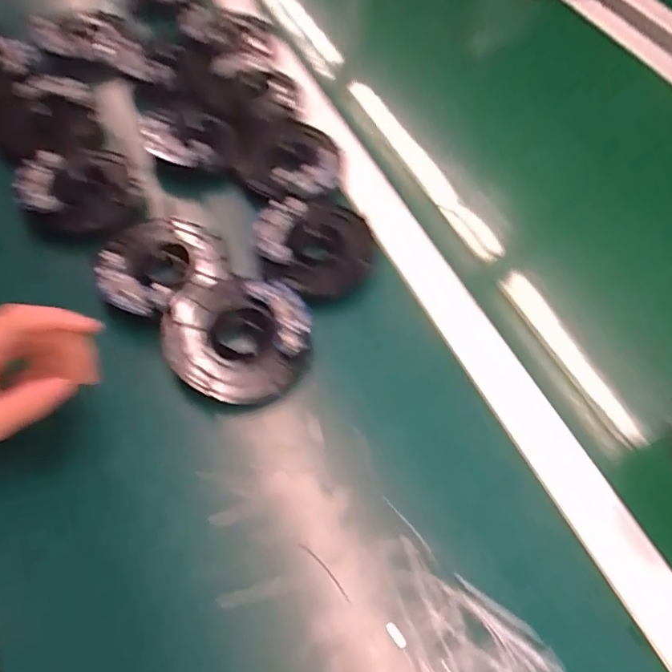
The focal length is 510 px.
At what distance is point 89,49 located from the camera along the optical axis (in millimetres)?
536

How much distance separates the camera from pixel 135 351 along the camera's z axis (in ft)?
1.19

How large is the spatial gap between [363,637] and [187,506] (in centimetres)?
13.2

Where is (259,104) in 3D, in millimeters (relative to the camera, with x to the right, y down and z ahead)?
(-77, -230, 513)

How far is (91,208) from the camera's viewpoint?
431 mm

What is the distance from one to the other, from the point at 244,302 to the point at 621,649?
33.5cm

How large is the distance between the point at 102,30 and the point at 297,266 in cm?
40.2

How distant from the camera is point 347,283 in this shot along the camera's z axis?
0.42 meters

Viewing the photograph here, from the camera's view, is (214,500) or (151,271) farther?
(151,271)

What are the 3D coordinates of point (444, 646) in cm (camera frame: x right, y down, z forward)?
(6.2, 17.8, 28.4)

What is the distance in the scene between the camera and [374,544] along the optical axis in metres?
0.31

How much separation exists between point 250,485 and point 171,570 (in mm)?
68

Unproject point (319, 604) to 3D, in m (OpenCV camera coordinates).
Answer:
(-0.010, 0.157, 0.290)

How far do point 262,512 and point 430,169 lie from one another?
0.79 m

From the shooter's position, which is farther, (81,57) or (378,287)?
(81,57)

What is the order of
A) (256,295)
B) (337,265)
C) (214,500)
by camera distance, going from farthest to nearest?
(337,265), (256,295), (214,500)

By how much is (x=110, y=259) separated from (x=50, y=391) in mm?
130

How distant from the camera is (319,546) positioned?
307 millimetres

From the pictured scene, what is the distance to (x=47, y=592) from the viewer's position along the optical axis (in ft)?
0.92

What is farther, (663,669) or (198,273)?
(198,273)

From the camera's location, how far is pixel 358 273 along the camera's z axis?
1.395ft

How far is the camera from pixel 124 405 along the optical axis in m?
0.35

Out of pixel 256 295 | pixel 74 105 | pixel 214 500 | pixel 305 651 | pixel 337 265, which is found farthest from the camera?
pixel 74 105
